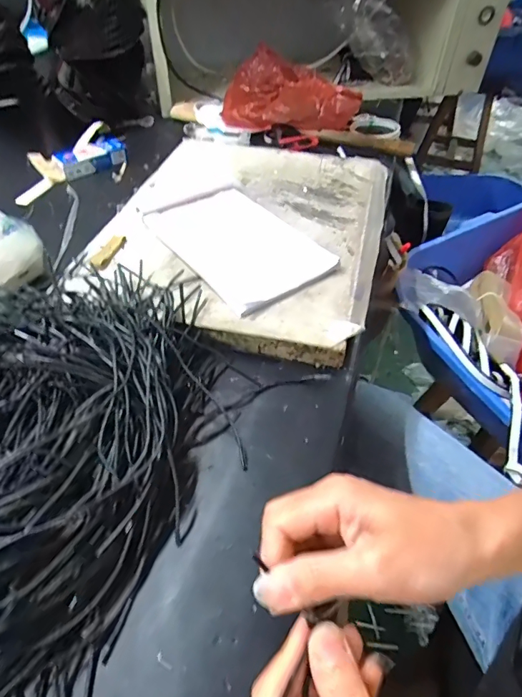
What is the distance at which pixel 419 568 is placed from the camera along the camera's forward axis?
200mm

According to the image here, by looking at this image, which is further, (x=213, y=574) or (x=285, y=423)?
(x=285, y=423)

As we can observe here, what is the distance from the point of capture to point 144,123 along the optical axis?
0.81 m

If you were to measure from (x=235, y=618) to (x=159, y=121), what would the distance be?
870 mm

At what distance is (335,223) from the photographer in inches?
21.07

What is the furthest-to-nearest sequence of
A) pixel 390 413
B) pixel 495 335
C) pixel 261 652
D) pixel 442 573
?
1. pixel 495 335
2. pixel 390 413
3. pixel 261 652
4. pixel 442 573

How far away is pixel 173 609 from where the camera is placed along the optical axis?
0.27m

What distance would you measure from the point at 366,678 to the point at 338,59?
46.81 inches

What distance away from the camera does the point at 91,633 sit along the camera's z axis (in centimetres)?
25.8

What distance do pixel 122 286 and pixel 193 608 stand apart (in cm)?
27.5

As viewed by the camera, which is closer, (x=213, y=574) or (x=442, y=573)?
(x=442, y=573)

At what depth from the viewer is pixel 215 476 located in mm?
332

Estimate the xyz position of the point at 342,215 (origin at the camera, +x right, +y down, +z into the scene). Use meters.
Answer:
(0.102, -0.164, 0.548)

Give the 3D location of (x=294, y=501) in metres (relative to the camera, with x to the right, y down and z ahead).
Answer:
(0.018, 0.082, 0.236)

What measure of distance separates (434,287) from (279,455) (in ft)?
1.26

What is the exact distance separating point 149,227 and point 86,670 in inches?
16.33

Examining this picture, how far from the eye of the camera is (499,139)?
7.850 feet

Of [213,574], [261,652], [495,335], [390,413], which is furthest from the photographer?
[495,335]

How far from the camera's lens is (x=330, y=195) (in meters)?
0.58

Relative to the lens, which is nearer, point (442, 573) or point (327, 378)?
point (442, 573)

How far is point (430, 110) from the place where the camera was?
7.726ft

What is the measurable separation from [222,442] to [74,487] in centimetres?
11.1

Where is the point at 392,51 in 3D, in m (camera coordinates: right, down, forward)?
(0.286, -0.642, 0.957)
